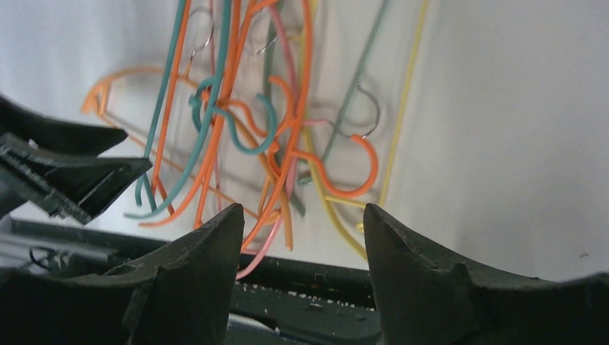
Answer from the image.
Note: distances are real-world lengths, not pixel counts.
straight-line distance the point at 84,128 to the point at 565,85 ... 18.6 in.
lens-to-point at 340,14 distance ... 12.2 in.
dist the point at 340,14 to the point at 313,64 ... 2.2 in.
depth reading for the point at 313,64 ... 12.9 in.
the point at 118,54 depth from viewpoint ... 17.4 in.
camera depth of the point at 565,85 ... 9.7 in.
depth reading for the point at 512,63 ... 10.2 in.
